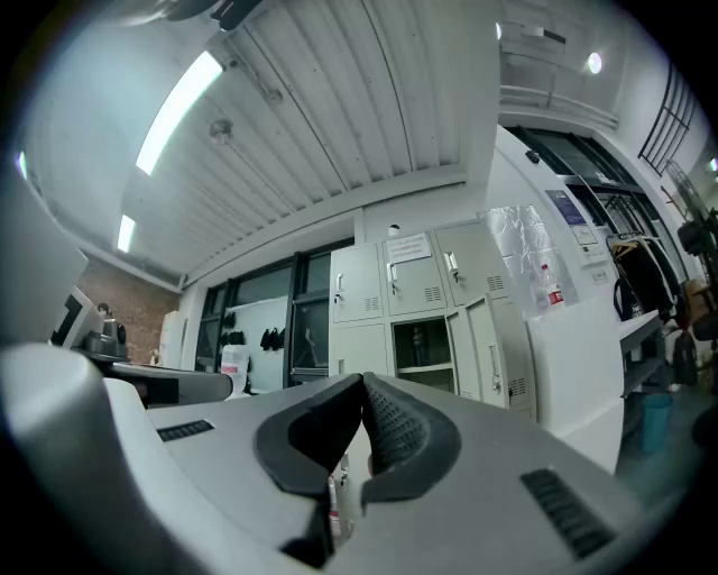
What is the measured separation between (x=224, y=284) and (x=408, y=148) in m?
3.82

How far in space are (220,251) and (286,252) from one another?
153.9 centimetres

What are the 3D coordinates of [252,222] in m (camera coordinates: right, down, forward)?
(-1.567, -0.941, 2.103)

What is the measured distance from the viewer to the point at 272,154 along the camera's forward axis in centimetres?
131.0

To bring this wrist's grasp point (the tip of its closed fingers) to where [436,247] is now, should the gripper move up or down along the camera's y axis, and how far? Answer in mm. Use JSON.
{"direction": "up", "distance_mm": 268}

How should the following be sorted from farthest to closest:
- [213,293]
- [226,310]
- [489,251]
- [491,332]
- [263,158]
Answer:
[213,293]
[226,310]
[263,158]
[489,251]
[491,332]

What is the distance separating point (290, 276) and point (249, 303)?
0.87m

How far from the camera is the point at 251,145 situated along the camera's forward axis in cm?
116.5

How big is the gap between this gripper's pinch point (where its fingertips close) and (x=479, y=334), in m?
0.57

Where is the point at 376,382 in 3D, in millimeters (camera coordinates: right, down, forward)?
(9, 57, 95)

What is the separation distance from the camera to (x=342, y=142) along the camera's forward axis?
131.8cm

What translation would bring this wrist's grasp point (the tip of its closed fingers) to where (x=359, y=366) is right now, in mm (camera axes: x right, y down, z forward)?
(-5, 312, 644)

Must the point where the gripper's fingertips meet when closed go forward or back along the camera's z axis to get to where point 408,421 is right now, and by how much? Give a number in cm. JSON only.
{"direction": "back", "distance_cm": 4.4}

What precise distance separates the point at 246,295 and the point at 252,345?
0.94 metres

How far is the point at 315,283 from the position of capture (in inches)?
82.44

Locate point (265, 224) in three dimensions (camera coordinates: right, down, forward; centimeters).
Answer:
(-139.2, -92.6, 216.1)

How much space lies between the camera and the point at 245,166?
4.436ft

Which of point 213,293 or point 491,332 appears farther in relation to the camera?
point 213,293

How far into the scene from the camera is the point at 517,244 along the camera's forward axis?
2.319 ft

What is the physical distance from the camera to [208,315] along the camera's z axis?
2.77 metres

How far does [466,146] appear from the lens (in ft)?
4.04

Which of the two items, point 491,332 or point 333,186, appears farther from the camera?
point 333,186

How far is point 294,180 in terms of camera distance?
1.63m

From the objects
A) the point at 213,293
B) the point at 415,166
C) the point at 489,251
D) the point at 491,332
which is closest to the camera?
the point at 491,332

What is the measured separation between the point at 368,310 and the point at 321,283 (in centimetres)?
134.1

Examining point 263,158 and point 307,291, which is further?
point 307,291

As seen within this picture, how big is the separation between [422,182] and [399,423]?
1.99 meters
